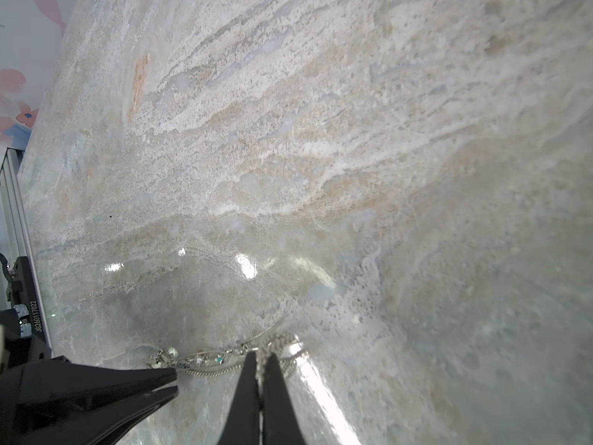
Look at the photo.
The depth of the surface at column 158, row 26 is 0.198m.
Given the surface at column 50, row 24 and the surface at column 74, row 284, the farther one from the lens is the surface at column 50, row 24.
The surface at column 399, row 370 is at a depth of 0.116m.
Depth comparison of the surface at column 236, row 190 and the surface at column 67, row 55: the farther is the surface at column 67, row 55.
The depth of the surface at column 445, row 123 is 0.112m.
